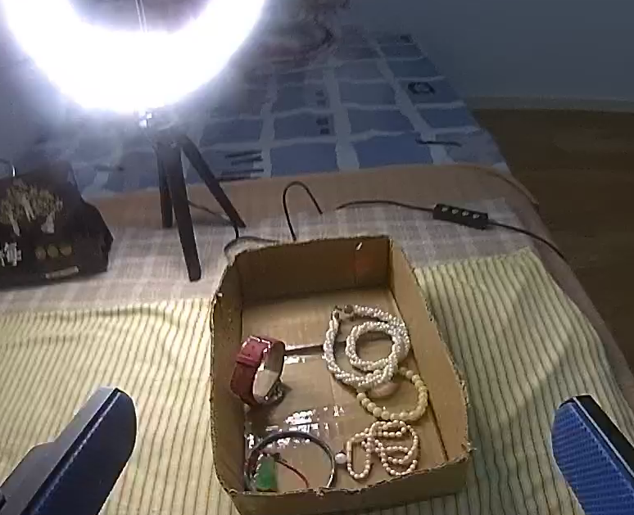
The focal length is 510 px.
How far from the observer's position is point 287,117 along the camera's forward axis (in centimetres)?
99.8

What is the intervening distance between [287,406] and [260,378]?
0.035 m

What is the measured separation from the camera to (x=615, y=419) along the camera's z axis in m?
0.364

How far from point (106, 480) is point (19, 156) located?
3.781ft

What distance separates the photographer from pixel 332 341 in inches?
17.97

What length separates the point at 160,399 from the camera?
17.00 inches

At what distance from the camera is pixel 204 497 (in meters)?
0.352

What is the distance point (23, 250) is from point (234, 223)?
0.281 metres

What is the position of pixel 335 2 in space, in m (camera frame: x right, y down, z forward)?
(0.041, -0.631, 1.135)

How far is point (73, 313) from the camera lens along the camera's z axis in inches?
20.67

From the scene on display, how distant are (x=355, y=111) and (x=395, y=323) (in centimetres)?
64.0

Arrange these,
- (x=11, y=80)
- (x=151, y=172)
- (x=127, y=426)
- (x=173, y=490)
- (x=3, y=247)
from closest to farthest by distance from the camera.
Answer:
1. (x=127, y=426)
2. (x=173, y=490)
3. (x=3, y=247)
4. (x=151, y=172)
5. (x=11, y=80)

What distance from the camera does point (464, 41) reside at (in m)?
1.660

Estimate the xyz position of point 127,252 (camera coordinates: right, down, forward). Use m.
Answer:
(-0.248, -0.005, 0.627)

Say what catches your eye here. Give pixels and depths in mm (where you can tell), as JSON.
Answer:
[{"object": "small tripod", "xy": [181, 201], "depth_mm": 562}, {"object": "dark printed bag", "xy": [21, 233], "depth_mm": 551}, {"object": "green tag", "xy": [268, 474], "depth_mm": 355}, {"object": "red-strapped watch", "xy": [259, 370]}, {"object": "shallow cardboard box", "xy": [423, 487], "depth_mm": 311}]

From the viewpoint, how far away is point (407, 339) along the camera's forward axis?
1.483 ft

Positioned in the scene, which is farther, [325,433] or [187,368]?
[187,368]

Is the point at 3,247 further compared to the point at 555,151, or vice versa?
the point at 555,151
